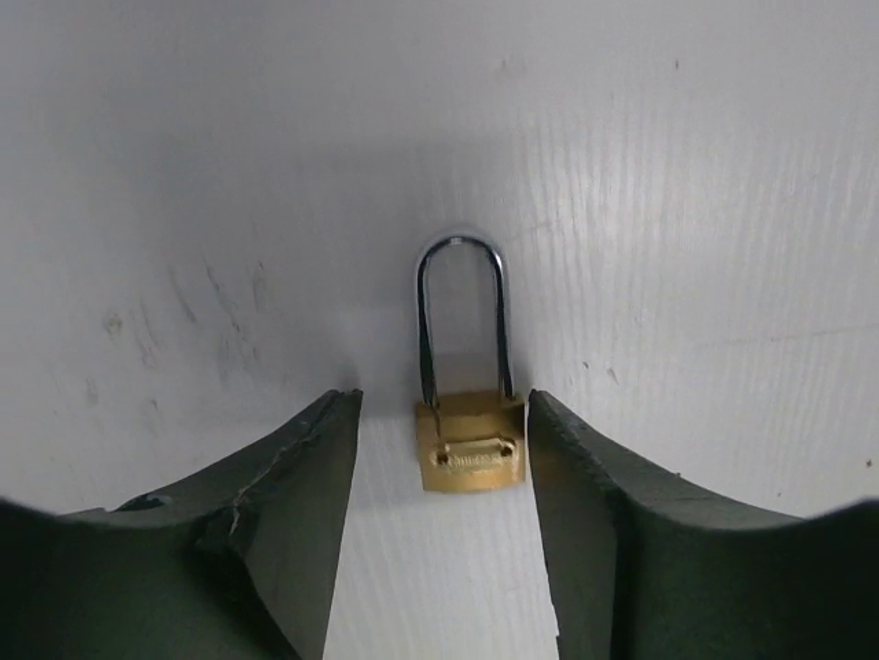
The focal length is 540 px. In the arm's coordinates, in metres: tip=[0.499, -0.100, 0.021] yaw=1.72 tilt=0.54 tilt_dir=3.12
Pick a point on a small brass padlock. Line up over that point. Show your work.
Small brass padlock: at (471, 432)
Going straight down, the gripper lands at: (440, 400)
Offset right in the image ≈ 0.008 m
Offset up in the image ≈ -0.007 m
Image right, in the arm's axes = (cos(yaw), sin(yaw)) = (cos(1.72), sin(1.72)) = (-0.149, 0.989)
Image up, in the arm's axes = (-sin(yaw), cos(yaw)) = (-0.989, -0.149)
Move = offset right * image right + offset up * image up = 0.008 * (-0.149, 0.989) + (-0.007) * (-0.989, -0.149) = (0.006, 0.009) m
New position = tip + move = (0.499, -0.100) + (0.006, 0.009) = (0.505, -0.091) m
Distance to move = sqrt(0.006^2 + 0.009^2) = 0.011 m
Lined up before moving (within 0.02 m)? 0.011 < 0.02, so yes
